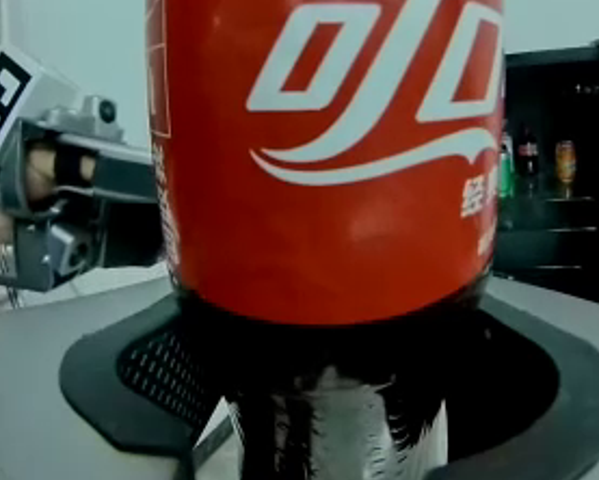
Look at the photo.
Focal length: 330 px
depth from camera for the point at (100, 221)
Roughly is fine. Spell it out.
Eight inches
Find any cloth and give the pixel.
Cloth not found
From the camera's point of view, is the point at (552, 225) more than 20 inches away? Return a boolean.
True
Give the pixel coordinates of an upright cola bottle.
(327, 126)
